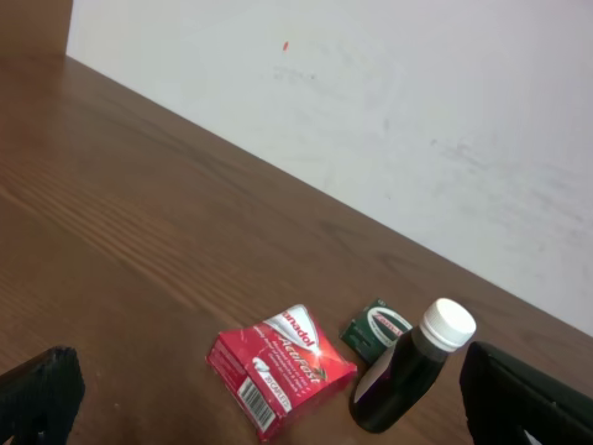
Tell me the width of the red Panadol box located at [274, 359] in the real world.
8.1 cm.

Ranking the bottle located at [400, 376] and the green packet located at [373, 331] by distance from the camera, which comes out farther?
The green packet.

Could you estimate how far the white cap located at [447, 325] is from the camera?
25.6 cm.

